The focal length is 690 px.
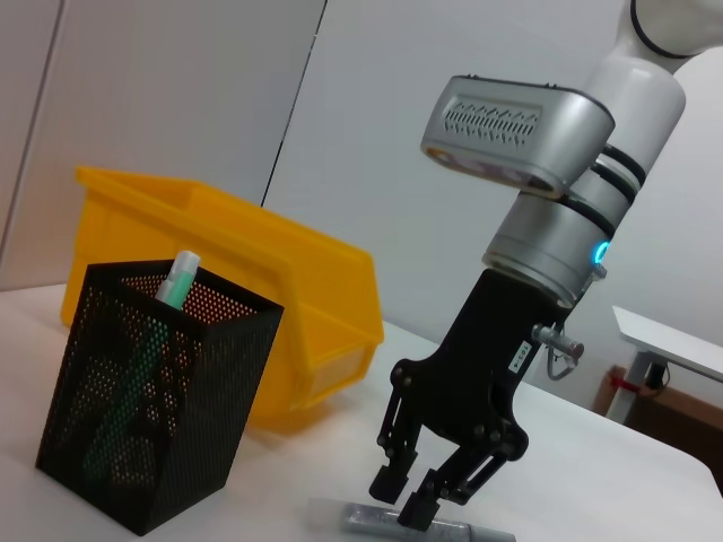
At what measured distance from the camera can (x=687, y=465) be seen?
71.6cm

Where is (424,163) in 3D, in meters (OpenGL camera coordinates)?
(0.086, 0.136, -0.840)

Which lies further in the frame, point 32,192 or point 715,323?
point 715,323

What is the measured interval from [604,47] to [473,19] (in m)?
0.15

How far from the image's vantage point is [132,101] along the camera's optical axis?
599 mm

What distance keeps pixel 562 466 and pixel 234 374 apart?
0.36m

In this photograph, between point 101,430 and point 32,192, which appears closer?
point 101,430

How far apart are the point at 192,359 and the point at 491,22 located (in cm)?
62.9

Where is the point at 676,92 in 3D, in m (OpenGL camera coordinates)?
(0.179, 0.102, -0.387)

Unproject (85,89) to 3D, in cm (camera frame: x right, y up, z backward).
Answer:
(-21.1, 14.5, -54.6)

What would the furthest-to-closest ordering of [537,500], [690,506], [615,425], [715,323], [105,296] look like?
1. [715,323]
2. [615,425]
3. [690,506]
4. [537,500]
5. [105,296]

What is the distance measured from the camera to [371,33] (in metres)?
0.83

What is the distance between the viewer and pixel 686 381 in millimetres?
2723

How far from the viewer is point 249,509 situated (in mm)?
377

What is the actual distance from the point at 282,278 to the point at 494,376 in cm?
14.7

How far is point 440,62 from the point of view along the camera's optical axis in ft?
2.68

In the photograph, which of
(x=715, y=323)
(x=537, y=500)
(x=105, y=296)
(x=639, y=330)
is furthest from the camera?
(x=715, y=323)

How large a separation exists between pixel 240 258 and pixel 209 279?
65 mm

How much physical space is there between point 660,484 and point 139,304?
1.719 feet

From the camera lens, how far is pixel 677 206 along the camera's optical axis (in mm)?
2545

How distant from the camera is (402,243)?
86.3 centimetres

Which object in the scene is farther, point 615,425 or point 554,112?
point 615,425

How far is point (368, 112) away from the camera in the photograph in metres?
0.85
